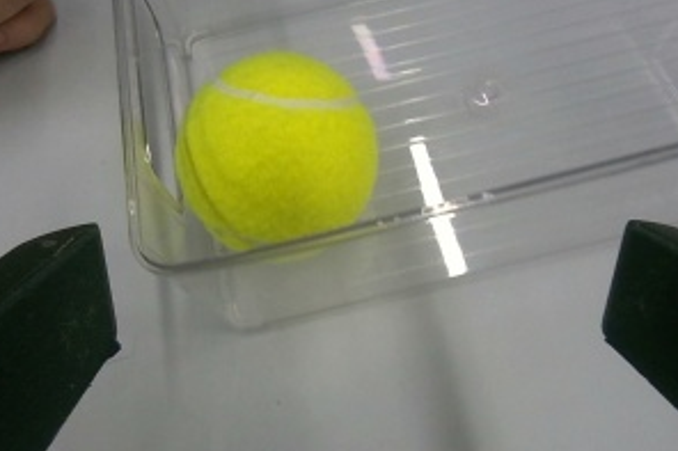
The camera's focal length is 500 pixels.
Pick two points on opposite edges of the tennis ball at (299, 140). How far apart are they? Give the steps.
True size ≈ 6.2 cm
Edges: (176, 169), (373, 123)
Size in the image = √((373 - 176)² + (169 - 123)²) = 202 px
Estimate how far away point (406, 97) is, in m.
0.22
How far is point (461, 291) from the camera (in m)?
0.19
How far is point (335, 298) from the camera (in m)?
0.19
